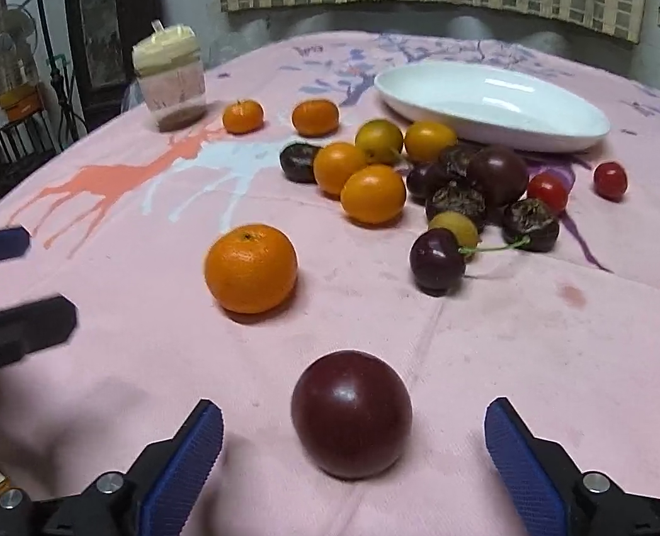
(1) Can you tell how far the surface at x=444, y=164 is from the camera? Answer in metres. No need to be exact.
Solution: 0.26 m
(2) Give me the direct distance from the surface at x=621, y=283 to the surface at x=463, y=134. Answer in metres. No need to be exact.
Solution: 0.18 m
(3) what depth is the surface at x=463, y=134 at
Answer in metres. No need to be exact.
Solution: 0.30 m
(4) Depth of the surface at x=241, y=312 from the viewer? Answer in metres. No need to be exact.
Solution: 0.18 m
